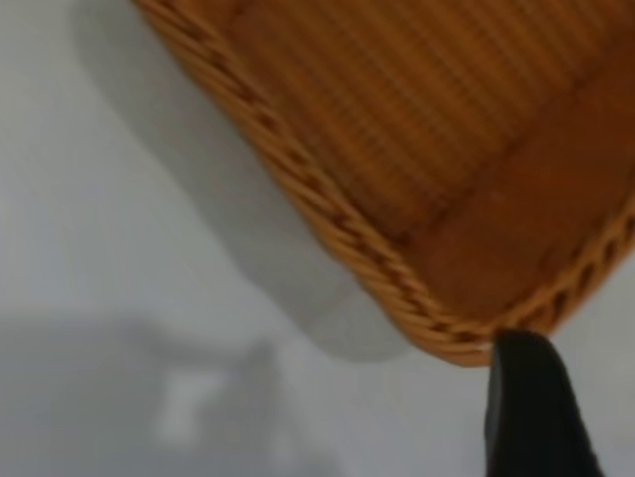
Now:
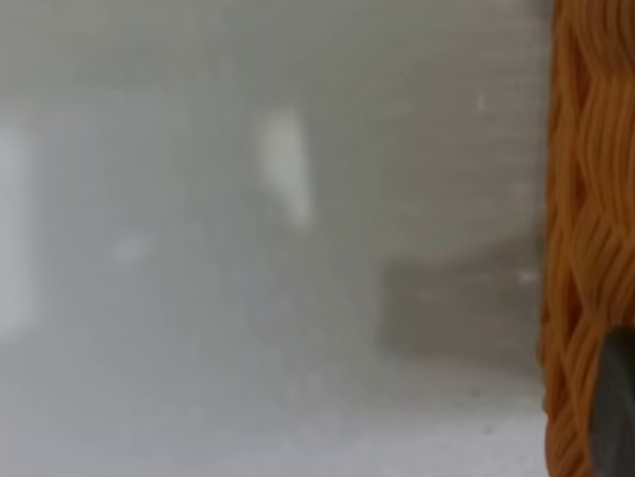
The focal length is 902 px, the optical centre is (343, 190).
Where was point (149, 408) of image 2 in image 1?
[86, 93]
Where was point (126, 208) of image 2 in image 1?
out of view
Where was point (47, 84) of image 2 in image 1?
out of view
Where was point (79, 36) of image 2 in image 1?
out of view
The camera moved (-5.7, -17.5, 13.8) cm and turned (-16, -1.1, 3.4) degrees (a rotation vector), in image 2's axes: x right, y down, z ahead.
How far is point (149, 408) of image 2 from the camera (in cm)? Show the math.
Same point in image 1: (86, 93)
Lens distortion: small
With the camera's turn undone = (86, 93) rotated by (16, 1.1, -3.4) degrees = (74, -159)
Disparity in y = -159 − 408 = -567 px
Pixels from centre = -159 − 190 = -349 px
Depth = (focal length × move down − pixels from centre × move ahead) ÷ disparity = (902 × (-17.5) − (-349) × 13.8) ÷ (-567) = (-15785 − (-4816.2)) ÷ (-567) = -10968.8 ÷ (-567) = 19.3 cm
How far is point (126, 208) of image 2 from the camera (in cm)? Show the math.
Same point in image 1: out of view, so can't triangulate
Depth by eye ≈ 18.9 cm
